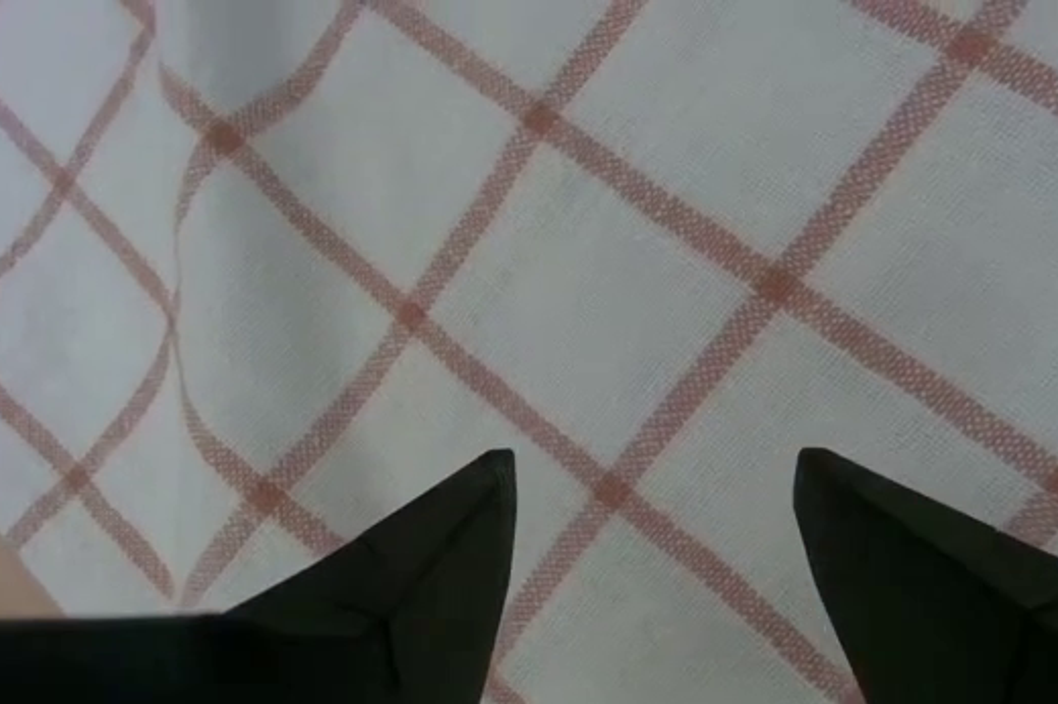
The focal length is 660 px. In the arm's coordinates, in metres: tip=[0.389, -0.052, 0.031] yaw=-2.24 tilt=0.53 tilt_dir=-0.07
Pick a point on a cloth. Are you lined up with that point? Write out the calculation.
Cloth: pixel (656, 241)
Spot straight below the gripper: (706, 464)
Error right in the picture ≈ -0.010 m
Error up in the picture ≈ 0.050 m
Picture right, in the arm's axes = (cos(yaw), sin(yaw)) = (cos(-2.24), sin(-2.24)) = (-0.620, -0.784)
Picture up, in the arm's axes = (-sin(yaw), cos(yaw)) = (0.784, -0.620)
Move = error right × picture right + error up × picture up = -0.010 × (-0.620, -0.784) + 0.050 × (0.784, -0.620) = (0.045, -0.023) m
Goal = tip + move = (0.389, -0.052) + (0.045, -0.023) = (0.434, -0.075) m
Distance to move = √(0.045² + (-0.023)²) = 0.051 m
Lined up (within 0.02 m)? 0.051 ≥ 0.02, so no
